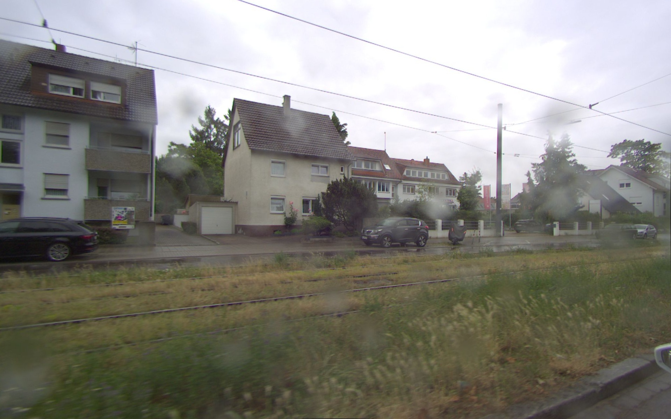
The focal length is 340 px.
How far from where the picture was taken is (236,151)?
27.7 metres

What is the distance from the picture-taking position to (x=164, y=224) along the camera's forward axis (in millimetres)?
41803

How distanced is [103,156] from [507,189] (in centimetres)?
4461

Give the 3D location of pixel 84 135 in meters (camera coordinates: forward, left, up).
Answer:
(19.66, 14.50, 4.20)

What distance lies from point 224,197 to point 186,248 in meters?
16.3

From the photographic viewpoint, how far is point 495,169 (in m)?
30.2

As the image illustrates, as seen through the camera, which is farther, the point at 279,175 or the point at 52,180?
the point at 279,175

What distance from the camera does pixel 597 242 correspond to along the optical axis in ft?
68.0

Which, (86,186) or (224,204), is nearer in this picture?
(86,186)

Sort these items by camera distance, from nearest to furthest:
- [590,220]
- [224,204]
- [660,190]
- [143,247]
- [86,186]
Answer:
[143,247]
[86,186]
[224,204]
[590,220]
[660,190]

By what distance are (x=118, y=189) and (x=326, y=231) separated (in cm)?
1342

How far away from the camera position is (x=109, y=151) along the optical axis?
64.9ft

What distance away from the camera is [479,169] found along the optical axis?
100.0ft

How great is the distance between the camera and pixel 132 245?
16.4 meters

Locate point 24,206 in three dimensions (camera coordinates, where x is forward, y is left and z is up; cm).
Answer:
(1837, 1671, 28)

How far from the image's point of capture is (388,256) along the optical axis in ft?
41.7

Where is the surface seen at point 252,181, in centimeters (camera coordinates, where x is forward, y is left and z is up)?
(2469, 616, 213)

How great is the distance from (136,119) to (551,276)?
72.8 ft

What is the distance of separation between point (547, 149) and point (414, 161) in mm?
28256

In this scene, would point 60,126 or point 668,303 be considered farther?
point 60,126

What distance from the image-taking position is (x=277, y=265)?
1049 cm

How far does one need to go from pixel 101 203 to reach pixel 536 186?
3801cm

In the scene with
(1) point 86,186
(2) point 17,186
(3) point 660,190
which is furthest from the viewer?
(3) point 660,190
